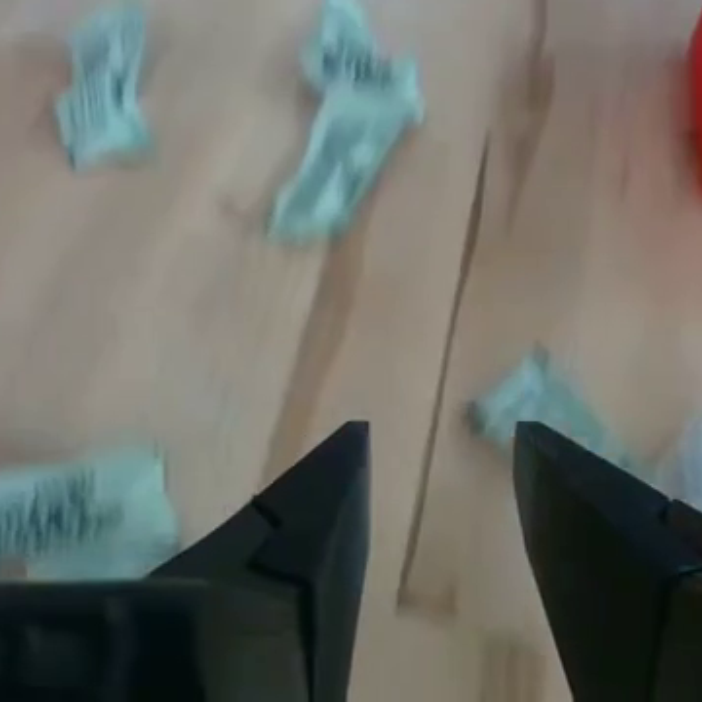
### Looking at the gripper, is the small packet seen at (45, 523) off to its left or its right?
left

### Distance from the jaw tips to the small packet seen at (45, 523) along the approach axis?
1.4 in

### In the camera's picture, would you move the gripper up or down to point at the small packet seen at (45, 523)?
down

